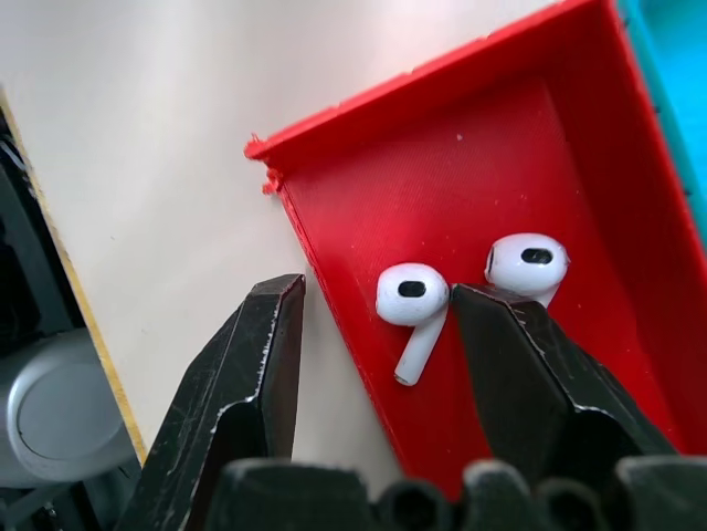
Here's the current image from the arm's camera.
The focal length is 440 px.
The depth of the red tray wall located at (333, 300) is 4.2 in.
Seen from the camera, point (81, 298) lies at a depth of 4.7 in.
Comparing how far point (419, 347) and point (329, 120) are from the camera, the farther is point (419, 347).
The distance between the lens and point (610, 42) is 2.9 in.
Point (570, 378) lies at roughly 2.5 in from the camera.
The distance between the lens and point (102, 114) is 4.6 in.
